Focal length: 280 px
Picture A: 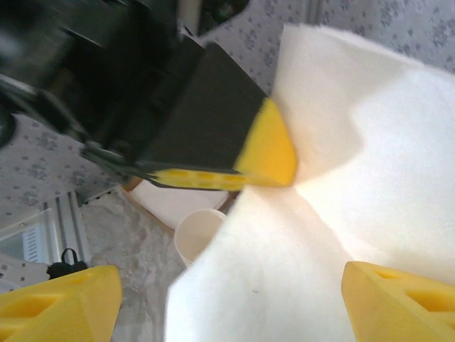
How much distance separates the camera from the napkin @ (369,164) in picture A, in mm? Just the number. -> 94
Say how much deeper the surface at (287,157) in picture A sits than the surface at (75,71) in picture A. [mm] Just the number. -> 40
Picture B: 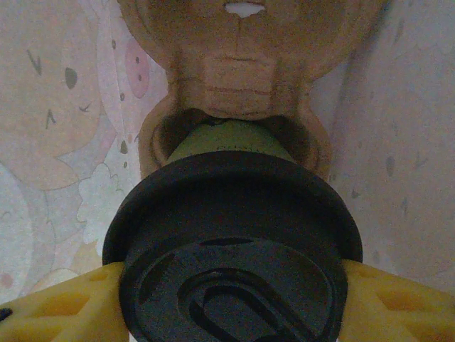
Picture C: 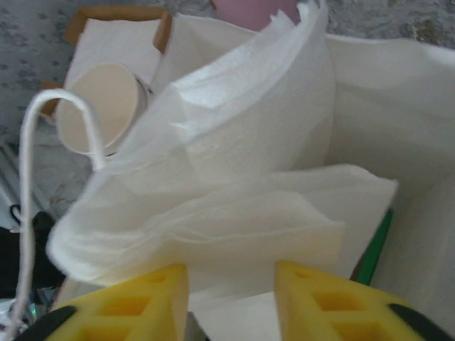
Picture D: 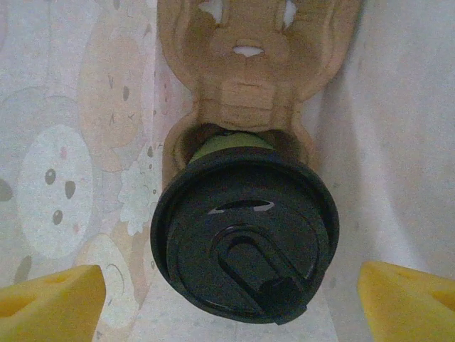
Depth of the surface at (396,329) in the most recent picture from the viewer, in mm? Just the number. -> 75
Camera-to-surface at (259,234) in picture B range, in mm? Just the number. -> 69
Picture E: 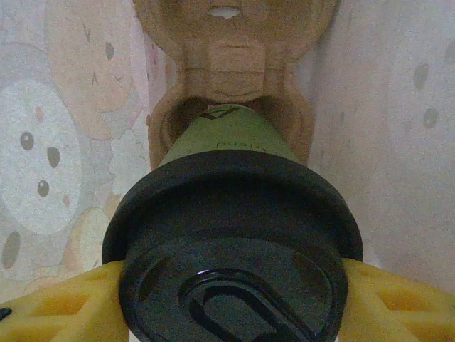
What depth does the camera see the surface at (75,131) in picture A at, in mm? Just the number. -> 104
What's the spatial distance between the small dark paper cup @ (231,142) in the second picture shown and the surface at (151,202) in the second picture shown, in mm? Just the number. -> 39
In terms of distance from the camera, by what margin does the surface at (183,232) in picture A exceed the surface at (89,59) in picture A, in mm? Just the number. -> 340
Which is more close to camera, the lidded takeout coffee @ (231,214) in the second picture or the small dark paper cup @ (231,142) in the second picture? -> lidded takeout coffee
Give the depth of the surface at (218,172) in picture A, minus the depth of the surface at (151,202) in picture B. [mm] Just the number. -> 24
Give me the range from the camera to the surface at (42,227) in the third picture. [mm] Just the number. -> 458
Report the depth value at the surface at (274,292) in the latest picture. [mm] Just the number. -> 73
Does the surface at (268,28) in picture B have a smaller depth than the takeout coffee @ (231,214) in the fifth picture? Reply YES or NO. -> NO
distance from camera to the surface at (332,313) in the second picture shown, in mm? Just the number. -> 79
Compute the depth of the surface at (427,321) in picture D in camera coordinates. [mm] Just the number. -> 63
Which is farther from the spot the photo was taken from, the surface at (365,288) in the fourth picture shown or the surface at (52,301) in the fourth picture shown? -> surface at (365,288) in the fourth picture shown
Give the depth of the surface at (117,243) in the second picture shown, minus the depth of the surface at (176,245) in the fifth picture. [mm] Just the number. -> 22
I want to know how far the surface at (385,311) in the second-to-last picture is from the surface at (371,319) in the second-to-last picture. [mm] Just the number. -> 10
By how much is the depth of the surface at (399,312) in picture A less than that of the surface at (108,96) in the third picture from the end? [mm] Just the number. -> 220
